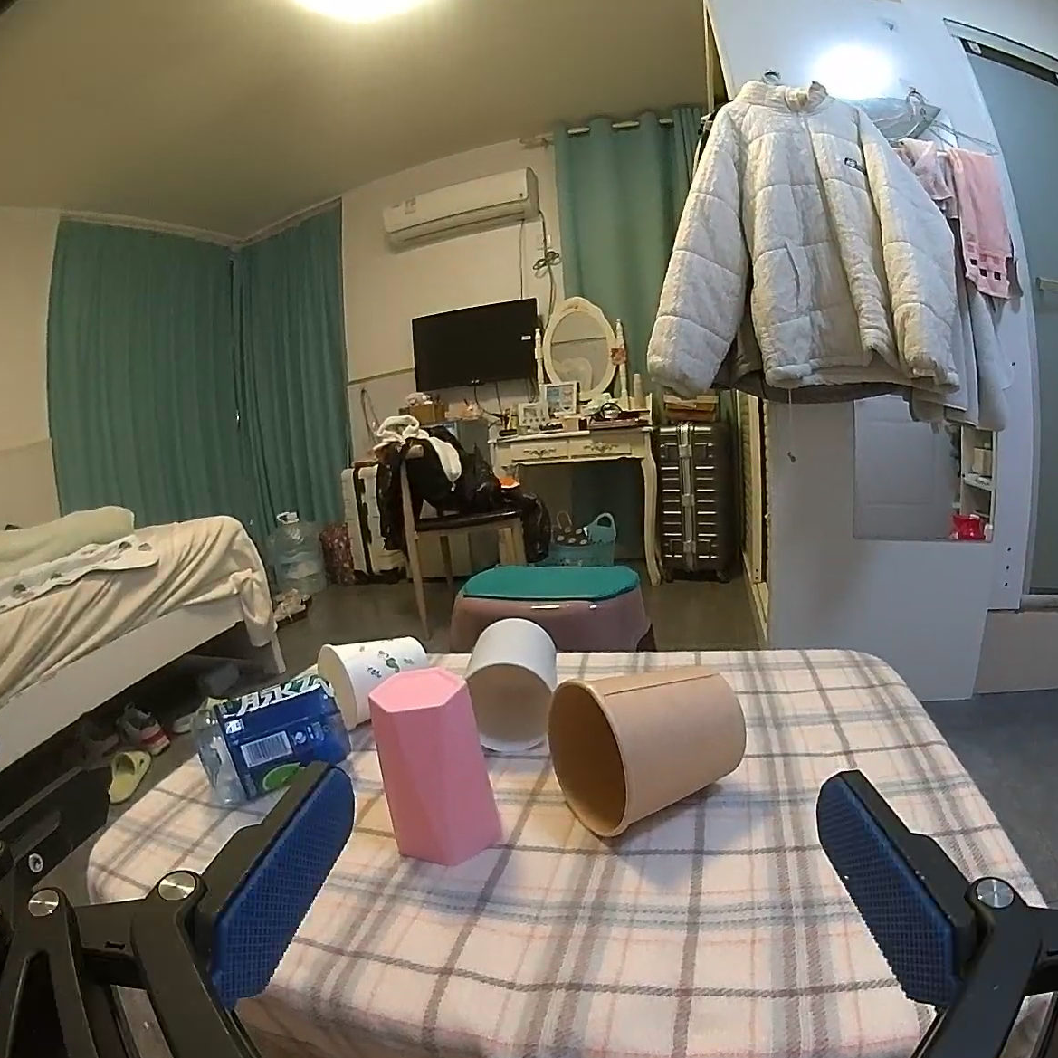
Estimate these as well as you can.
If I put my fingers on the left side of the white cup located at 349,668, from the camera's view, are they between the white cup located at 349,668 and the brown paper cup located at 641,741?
no
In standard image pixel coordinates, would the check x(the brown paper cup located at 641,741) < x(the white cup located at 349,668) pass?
no
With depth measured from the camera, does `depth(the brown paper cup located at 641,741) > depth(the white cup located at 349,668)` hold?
no
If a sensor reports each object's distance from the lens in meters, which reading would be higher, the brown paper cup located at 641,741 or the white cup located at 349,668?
the white cup
